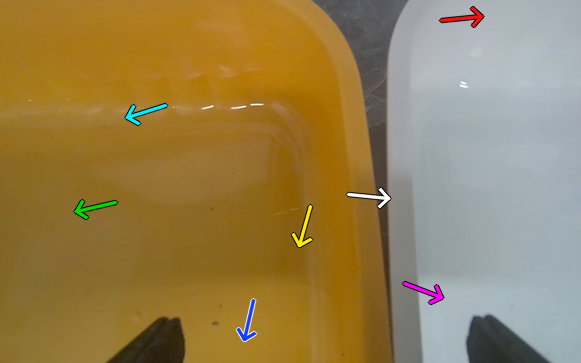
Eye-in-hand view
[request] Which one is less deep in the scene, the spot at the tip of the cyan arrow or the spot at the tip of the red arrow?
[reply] The spot at the tip of the red arrow.
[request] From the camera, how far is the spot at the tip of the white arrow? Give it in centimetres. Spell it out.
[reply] Ten centimetres.
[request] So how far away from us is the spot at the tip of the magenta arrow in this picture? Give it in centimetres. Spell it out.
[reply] Fifteen centimetres.
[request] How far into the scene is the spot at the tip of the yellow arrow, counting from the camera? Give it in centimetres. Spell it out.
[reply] Sixteen centimetres.
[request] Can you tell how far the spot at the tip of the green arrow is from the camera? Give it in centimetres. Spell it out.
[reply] Eighteen centimetres.
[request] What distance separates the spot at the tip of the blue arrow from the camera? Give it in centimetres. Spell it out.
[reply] Sixteen centimetres.
